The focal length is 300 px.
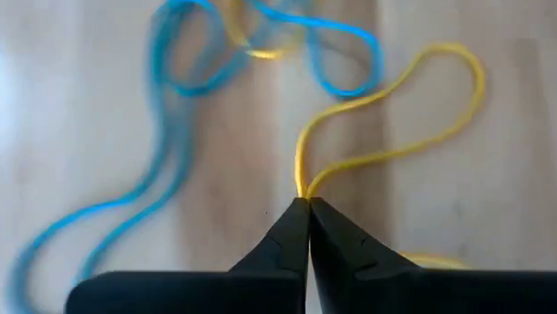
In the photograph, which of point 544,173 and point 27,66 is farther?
point 27,66

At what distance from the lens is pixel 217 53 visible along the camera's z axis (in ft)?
0.402

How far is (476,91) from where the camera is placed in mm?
110

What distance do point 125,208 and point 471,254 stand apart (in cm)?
13.4

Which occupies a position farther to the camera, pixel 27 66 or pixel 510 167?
pixel 27 66

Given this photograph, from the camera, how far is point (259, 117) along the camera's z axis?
11.8 centimetres

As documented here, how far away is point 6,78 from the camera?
0.436 ft

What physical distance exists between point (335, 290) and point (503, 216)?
7.6 centimetres

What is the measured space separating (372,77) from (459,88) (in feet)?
0.107

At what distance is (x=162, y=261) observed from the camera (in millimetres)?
116

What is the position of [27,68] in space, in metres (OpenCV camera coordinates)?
(-0.111, -0.039, 0.132)

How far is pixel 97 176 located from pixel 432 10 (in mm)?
151

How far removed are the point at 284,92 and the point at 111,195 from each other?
3.24 inches

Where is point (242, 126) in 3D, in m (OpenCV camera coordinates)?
(-0.014, -0.012, 0.118)

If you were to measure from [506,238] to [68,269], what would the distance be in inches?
6.66

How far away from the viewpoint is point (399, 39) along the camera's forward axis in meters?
0.115

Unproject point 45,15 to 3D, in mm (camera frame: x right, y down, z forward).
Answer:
(-105, -64, 134)

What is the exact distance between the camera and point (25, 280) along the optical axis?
121 mm

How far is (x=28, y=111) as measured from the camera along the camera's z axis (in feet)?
0.426

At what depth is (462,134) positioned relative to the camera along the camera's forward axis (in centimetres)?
10.9
